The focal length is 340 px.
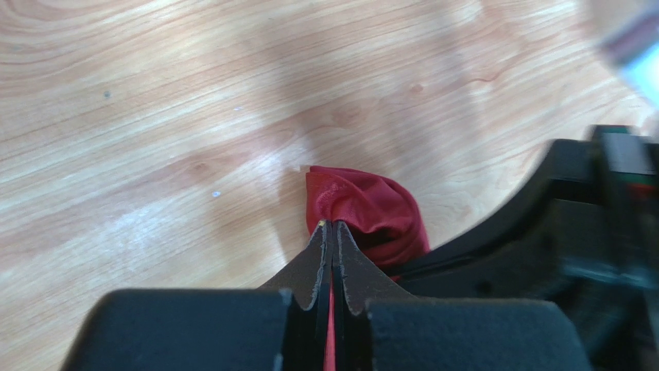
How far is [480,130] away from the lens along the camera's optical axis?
8.98 inches

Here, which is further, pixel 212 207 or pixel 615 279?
pixel 212 207

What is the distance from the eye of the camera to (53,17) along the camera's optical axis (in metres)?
0.139

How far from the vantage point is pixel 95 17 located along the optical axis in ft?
0.474

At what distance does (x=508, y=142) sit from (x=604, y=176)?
156mm

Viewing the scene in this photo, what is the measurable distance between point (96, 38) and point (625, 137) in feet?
0.675

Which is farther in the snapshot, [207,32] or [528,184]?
[207,32]

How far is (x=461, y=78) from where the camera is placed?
218mm

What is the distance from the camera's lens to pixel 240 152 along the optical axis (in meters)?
0.173

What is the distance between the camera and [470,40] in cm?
21.8

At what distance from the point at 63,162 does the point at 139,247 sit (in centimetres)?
5.0

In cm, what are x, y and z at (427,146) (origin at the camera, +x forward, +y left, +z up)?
(21.4, -6.0, 2.7)

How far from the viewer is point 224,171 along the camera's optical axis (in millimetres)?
171

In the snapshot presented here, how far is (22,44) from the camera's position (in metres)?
0.137

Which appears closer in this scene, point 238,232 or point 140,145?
point 140,145

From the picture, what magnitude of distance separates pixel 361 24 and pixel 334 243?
0.441 feet

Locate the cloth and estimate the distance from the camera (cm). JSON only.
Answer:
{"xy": [371, 213], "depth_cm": 16.0}

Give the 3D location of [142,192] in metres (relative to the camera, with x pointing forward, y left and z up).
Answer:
(0.158, 0.091, -0.002)
